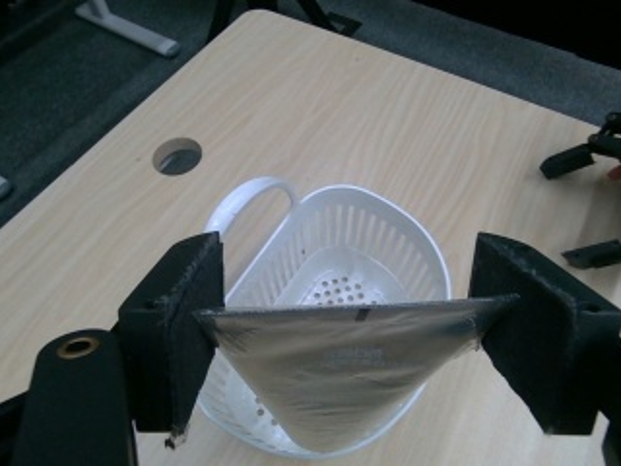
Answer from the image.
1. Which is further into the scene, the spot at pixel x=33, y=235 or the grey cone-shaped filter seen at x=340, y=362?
I'd go with the spot at pixel x=33, y=235.
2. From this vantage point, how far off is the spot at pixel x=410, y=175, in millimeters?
Depth: 405 millimeters.
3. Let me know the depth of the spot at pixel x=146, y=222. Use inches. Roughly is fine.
The camera is 15 inches from the spot at pixel x=146, y=222.
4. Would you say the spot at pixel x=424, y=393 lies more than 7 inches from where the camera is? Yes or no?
Yes.
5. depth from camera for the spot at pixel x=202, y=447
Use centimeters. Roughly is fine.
The depth is 29 centimeters.
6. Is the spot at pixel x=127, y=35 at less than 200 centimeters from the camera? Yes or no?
Yes.
